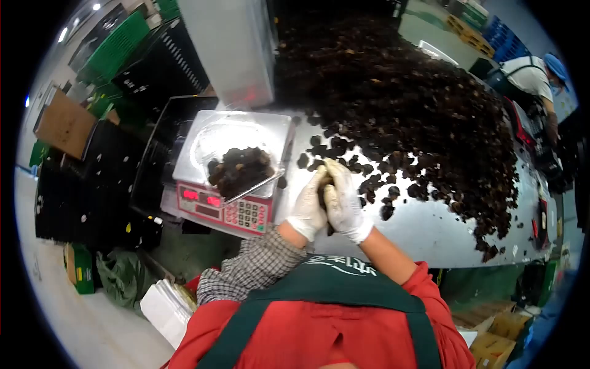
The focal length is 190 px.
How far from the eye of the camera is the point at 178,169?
0.437 metres

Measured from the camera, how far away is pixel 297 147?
0.553m

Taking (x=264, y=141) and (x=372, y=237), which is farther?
(x=264, y=141)

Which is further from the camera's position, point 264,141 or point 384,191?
point 384,191

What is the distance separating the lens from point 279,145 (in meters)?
0.439

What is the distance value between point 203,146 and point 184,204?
0.589ft

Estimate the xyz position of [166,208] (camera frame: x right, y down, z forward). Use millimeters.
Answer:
(-693, 114, 780)

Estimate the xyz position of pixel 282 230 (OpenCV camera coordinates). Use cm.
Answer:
(-3.3, 7.5, 31.5)

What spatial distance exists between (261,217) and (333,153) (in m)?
0.269

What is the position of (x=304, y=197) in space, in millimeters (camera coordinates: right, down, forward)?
(4, 19, 310)

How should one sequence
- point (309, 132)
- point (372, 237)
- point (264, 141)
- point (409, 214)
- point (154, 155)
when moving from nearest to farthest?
point (372, 237)
point (264, 141)
point (409, 214)
point (309, 132)
point (154, 155)

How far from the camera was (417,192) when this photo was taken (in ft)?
1.619

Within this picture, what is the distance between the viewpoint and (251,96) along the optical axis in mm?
513

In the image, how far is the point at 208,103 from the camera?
777 millimetres

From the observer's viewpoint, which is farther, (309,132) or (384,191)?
(309,132)

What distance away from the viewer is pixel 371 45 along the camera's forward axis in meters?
0.492

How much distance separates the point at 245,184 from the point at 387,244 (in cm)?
30.8

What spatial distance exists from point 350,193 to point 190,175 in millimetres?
388

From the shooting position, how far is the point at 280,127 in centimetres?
44.8

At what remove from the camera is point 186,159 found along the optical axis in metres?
0.438

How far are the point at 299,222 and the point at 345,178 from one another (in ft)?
0.356

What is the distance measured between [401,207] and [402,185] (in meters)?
0.068

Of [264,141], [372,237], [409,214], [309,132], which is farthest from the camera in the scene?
[309,132]
